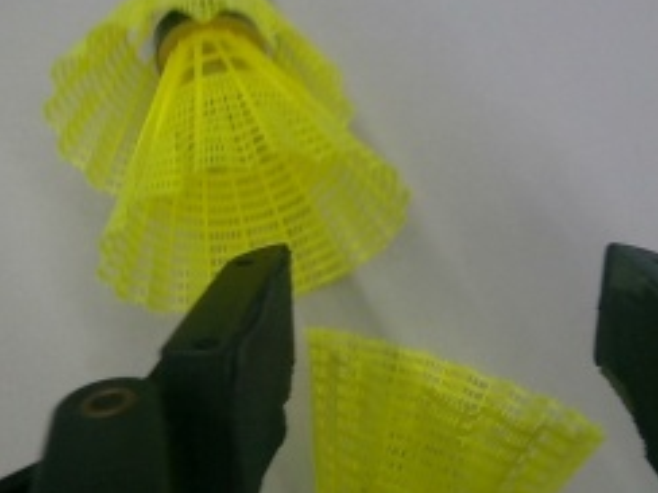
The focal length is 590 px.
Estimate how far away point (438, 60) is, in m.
0.184
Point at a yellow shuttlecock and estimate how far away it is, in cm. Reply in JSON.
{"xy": [449, 451], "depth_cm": 12.1}
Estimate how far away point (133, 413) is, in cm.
6.2
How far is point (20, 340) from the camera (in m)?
0.142
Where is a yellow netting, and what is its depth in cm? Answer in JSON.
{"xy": [246, 200], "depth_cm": 15.3}
